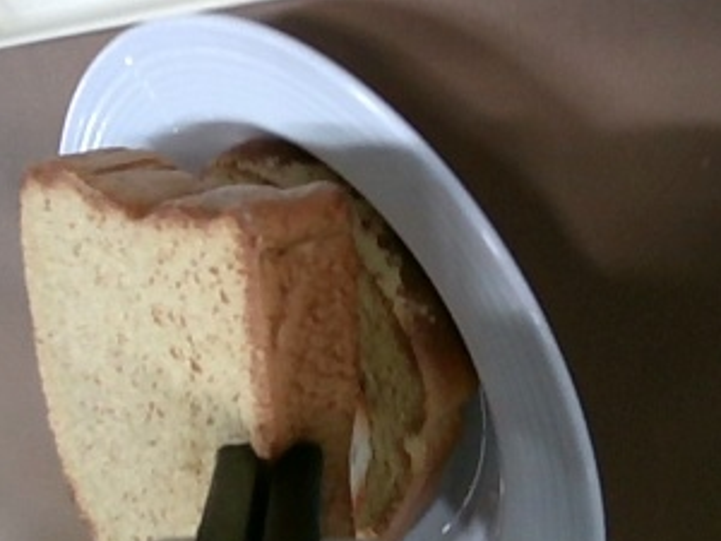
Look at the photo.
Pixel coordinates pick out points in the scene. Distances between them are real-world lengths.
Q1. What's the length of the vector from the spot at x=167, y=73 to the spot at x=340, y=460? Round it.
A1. That's roughly 13 cm.

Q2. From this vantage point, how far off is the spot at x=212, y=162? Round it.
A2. 27 cm.

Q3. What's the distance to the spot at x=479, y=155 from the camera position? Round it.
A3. The spot at x=479, y=155 sits about 23 cm away.

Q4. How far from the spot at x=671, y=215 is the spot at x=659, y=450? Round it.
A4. Looks like 6 cm.

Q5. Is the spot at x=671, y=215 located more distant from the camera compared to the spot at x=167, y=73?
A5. No.

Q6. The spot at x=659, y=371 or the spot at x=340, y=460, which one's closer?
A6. The closer one is the spot at x=340, y=460.

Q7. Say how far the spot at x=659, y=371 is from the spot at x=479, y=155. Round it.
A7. Somewhere around 7 cm.

